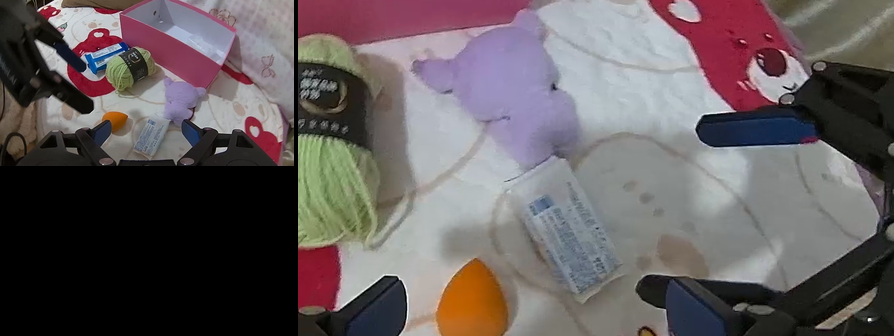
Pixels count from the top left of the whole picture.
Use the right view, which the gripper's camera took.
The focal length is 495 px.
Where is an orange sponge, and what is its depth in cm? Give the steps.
Location: (470, 313)
Edge pixels: (444, 289), (505, 332)
Apparent size = sqrt((505 - 444)^2 + (332 - 289)^2) = 75 px
Physical size ≈ 4.3 cm
Depth = focal length * physical size / apparent size = 495 * 4.3 / 75 = 28.4 cm
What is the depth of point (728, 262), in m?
0.361
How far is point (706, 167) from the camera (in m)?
0.393
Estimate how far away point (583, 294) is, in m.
0.302
